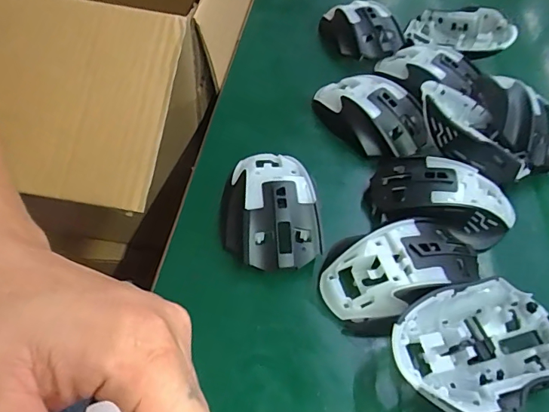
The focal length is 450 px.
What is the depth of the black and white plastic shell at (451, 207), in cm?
35.7
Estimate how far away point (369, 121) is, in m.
0.40
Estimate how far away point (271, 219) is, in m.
0.33
